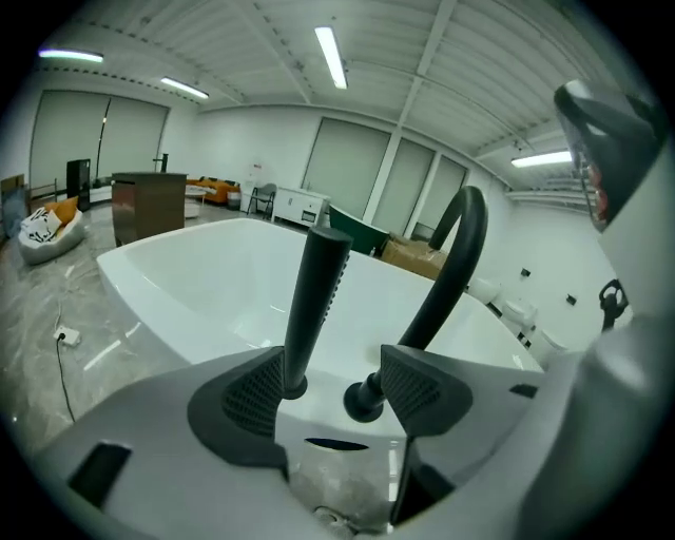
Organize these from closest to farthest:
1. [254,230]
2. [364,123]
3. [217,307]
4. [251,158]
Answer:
[217,307], [254,230], [364,123], [251,158]

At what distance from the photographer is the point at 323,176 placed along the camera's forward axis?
3.304 meters

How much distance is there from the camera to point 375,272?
0.805 metres

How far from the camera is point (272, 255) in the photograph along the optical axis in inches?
32.35

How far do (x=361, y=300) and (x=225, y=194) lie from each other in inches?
161.57

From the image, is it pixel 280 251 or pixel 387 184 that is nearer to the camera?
pixel 280 251

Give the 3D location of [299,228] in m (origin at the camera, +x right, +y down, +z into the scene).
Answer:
(-0.793, -0.896, 3.284)

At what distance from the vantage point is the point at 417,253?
2.192 metres

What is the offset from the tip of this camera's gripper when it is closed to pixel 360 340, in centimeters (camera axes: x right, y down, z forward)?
(13.0, 35.1, 76.3)

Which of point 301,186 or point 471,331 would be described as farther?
point 301,186

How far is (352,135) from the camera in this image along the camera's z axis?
2880mm

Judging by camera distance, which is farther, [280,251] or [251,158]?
[251,158]

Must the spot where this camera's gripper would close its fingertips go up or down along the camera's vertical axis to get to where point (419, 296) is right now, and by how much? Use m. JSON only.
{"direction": "down", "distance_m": 0.092}

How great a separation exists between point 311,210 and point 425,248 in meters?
2.184

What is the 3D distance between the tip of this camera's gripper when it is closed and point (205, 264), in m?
0.720

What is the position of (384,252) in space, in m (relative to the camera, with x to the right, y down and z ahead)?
(0.830, -0.307, 2.676)

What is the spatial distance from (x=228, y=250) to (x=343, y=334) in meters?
0.745

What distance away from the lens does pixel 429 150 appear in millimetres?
2730

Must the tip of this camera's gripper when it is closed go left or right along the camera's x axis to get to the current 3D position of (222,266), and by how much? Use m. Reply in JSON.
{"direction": "left", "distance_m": 0.541}

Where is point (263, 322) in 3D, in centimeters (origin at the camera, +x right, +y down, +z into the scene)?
(-40.0, 28.4, 80.6)

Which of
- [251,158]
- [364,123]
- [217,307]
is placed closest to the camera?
[217,307]

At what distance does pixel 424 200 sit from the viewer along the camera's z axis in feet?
10.093

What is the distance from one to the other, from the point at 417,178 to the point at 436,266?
227.9 centimetres

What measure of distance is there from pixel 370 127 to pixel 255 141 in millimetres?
2705

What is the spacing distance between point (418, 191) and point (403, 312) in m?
3.384

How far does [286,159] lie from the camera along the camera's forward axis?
313.3 cm

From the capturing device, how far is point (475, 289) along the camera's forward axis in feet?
9.038
